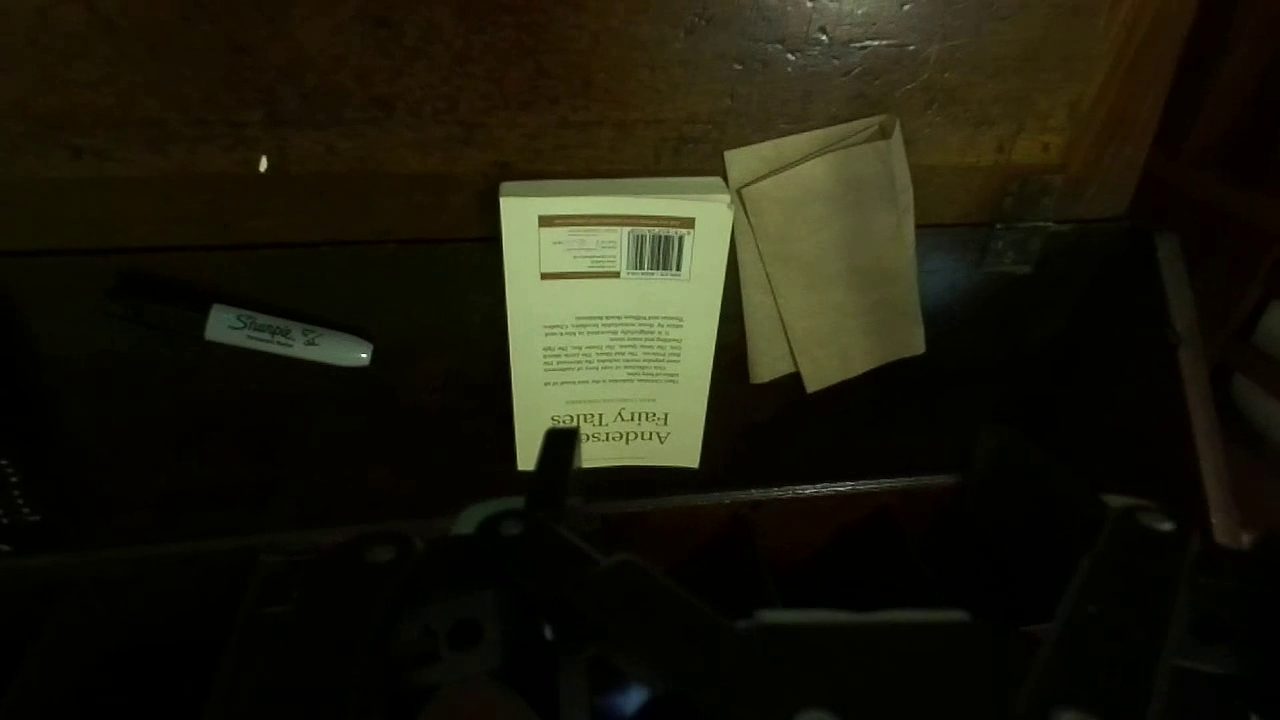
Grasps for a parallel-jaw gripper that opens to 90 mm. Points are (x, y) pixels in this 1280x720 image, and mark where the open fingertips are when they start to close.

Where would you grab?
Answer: [[277, 358], [278, 297]]

